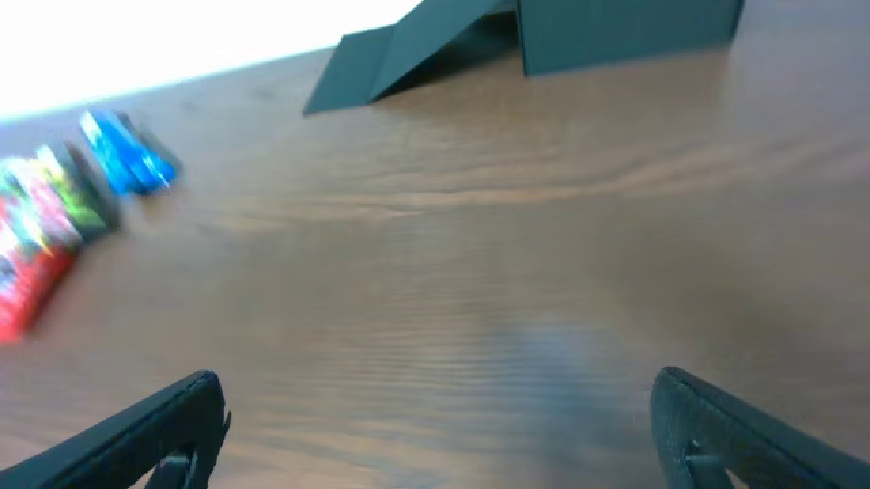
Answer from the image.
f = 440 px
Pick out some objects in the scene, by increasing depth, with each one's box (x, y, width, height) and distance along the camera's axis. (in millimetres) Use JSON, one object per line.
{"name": "red snack bag", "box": [0, 148, 113, 196], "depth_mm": 401}
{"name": "blue plastic package", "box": [80, 111, 97, 85], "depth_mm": 432}

